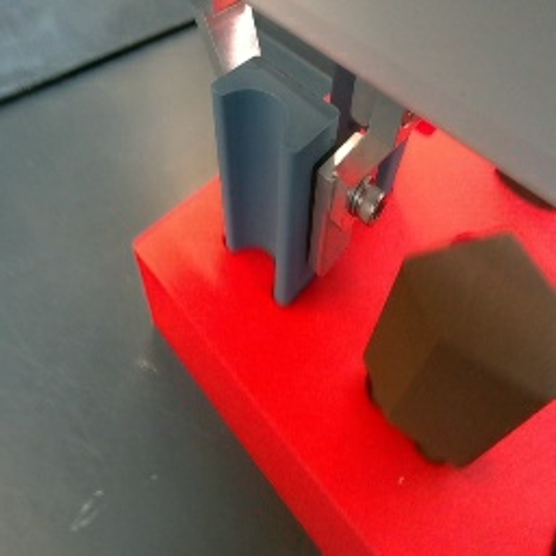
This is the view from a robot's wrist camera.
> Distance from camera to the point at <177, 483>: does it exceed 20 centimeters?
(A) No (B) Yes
(A)
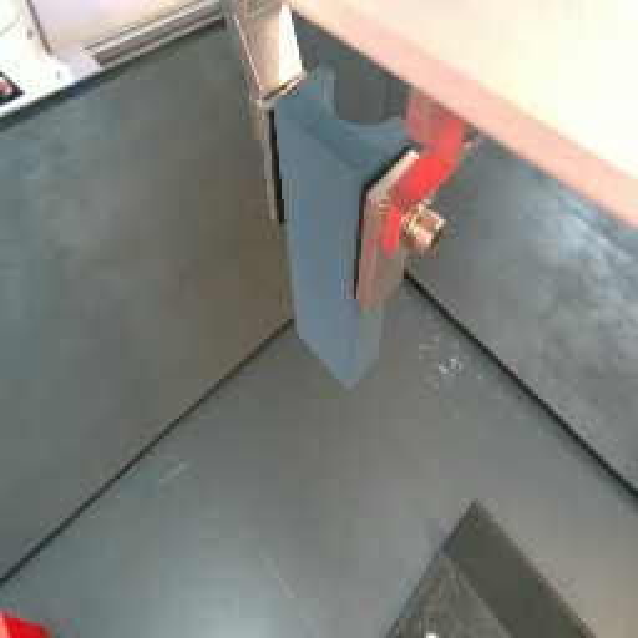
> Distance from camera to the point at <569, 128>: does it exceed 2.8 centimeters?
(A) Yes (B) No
(A)
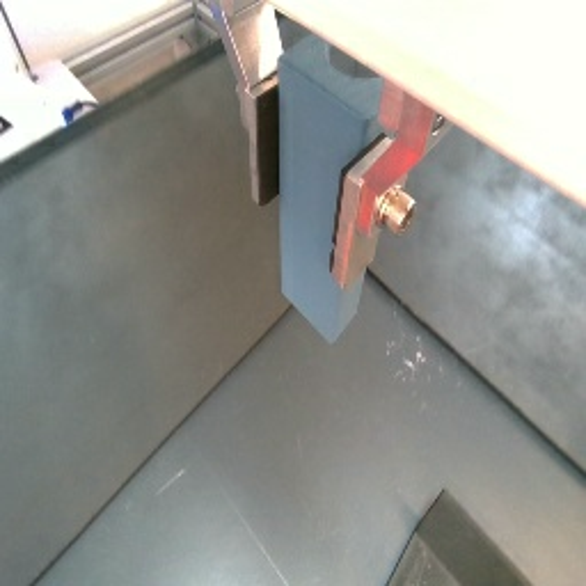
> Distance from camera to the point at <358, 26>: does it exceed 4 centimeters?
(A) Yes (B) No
(A)
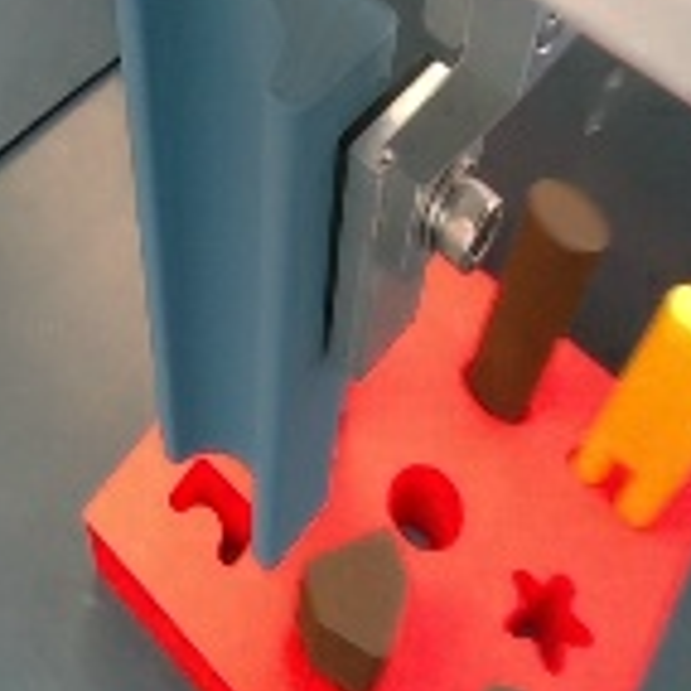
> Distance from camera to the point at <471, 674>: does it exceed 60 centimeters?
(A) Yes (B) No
(B)
